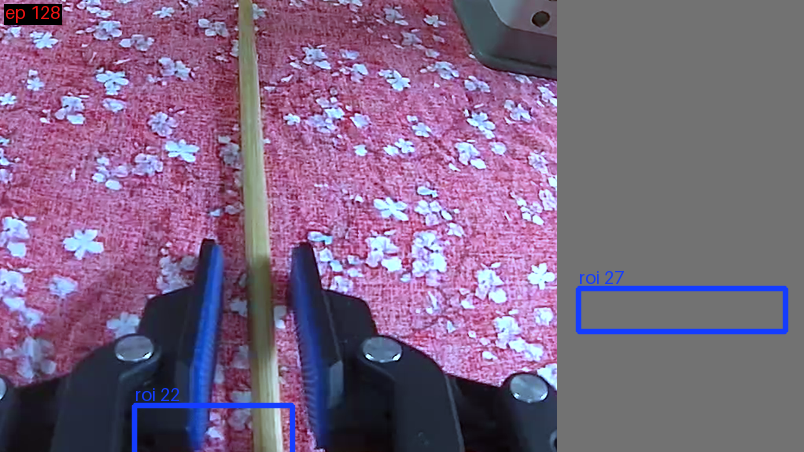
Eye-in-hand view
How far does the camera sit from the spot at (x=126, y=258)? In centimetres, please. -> Roughly 12.8 centimetres.
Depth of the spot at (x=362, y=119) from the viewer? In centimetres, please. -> Roughly 16.8 centimetres.
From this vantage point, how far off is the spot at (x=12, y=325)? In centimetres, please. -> Roughly 11.3 centimetres.
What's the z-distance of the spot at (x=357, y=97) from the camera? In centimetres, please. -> Roughly 17.3 centimetres.
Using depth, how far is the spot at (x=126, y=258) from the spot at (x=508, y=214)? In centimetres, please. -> Roughly 12.5 centimetres.
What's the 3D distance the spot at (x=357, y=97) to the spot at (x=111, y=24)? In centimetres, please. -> Roughly 10.2 centimetres.
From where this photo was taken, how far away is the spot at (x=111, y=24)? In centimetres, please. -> Roughly 17.3 centimetres.
